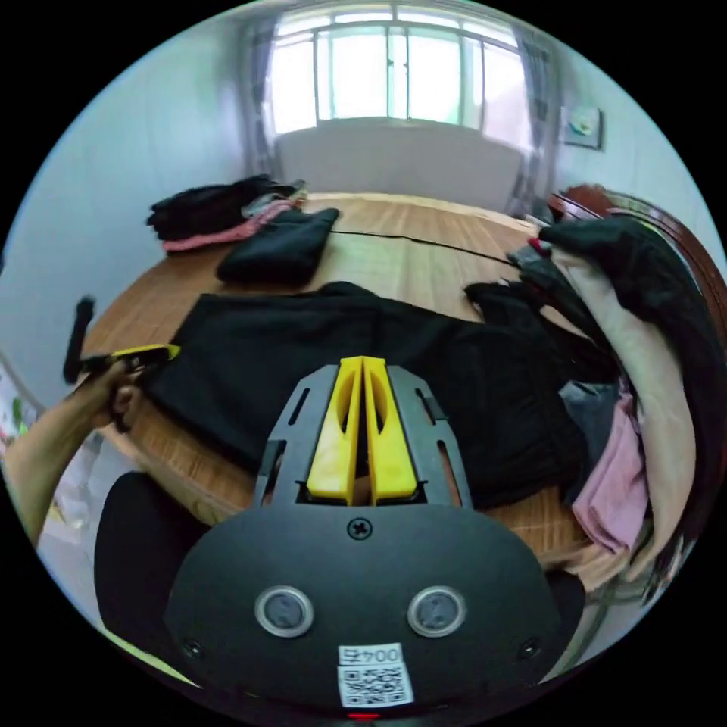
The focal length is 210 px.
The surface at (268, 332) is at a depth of 30.8 cm.
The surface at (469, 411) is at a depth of 24.1 cm.
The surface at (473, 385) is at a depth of 26.5 cm.
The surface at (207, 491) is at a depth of 18.2 cm.
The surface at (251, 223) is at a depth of 54.5 cm.
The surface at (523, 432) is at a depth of 21.3 cm.
